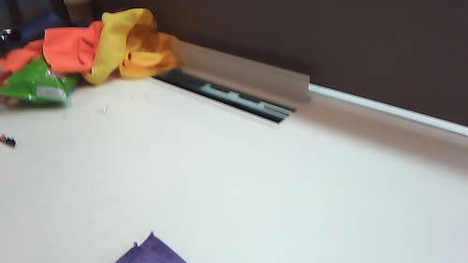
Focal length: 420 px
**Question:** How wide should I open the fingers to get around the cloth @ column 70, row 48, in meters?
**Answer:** 0.111 m.

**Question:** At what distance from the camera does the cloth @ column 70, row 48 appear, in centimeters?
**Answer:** 91.2 cm.

